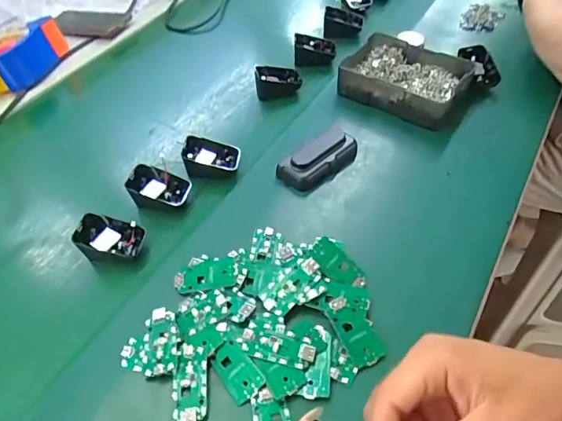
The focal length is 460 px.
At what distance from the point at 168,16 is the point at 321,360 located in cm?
72.3

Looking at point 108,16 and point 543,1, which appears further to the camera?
point 108,16

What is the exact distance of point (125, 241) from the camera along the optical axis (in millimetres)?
496

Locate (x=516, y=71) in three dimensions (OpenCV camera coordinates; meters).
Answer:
(0.354, -0.210, 0.697)

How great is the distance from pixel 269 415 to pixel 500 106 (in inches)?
21.18

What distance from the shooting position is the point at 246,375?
39.6 cm

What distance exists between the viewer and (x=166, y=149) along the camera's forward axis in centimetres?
62.0

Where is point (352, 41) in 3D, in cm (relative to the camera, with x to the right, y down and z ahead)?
(12.6, -29.8, 81.0)

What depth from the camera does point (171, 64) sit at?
931 millimetres

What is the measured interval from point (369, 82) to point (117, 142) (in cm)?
56.9

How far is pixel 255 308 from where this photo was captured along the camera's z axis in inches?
17.27

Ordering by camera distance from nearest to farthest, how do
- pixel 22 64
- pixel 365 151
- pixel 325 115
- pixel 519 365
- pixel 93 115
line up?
pixel 519 365 < pixel 365 151 < pixel 325 115 < pixel 22 64 < pixel 93 115

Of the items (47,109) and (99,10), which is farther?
(99,10)

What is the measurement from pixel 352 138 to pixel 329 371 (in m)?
0.298

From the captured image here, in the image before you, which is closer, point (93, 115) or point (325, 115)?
point (325, 115)

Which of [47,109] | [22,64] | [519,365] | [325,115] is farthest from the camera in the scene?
[47,109]

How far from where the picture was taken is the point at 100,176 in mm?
953

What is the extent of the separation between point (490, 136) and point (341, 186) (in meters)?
0.236

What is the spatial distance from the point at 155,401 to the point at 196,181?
10.67 inches

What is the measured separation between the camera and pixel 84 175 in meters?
0.932

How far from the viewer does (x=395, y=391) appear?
24.6 centimetres

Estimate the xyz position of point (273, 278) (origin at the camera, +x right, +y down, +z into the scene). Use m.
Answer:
(-0.008, 0.067, 0.455)

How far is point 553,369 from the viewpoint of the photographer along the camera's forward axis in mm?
252
